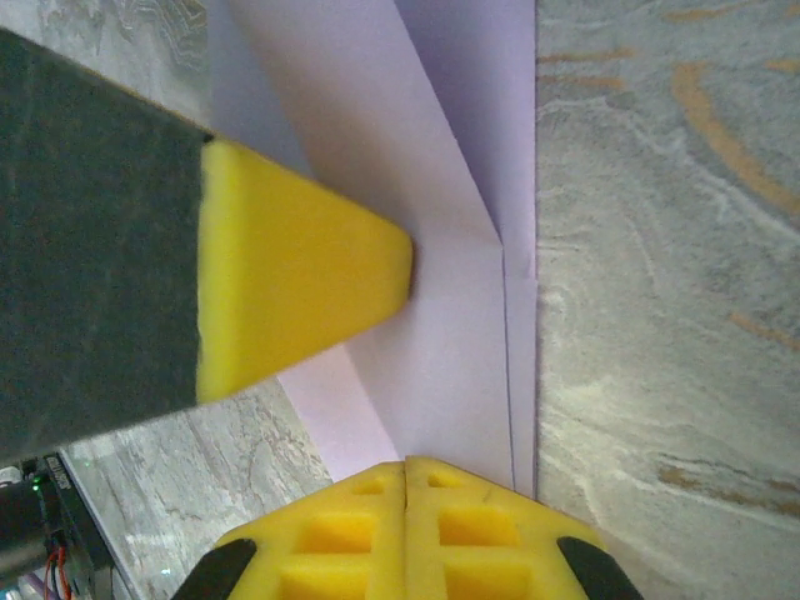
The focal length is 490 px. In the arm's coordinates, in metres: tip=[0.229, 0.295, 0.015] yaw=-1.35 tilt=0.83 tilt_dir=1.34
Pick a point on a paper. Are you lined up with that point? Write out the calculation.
Paper: at (420, 384)
Where the gripper would land if lowered straight down: (420, 478)
Offset right in the picture ~ 0.002 m
Offset up in the picture ~ 0.020 m
Picture right, in the arm's axes = (cos(yaw), sin(yaw)) = (cos(-1.35), sin(-1.35)) = (0.219, -0.976)
Picture up, in the arm's axes = (-sin(yaw), cos(yaw)) = (0.976, 0.219)
Move = offset right * picture right + offset up * picture up = 0.002 * (0.219, -0.976) + 0.020 * (0.976, 0.219) = (0.020, 0.002) m
Target = tip + move = (0.229, 0.295) + (0.020, 0.002) = (0.249, 0.297) m
Length of the move = sqrt(0.020**2 + 0.002**2) = 0.02010 m
Lined up (within 0.02 m)? 0.02010 >= 0.02, so no
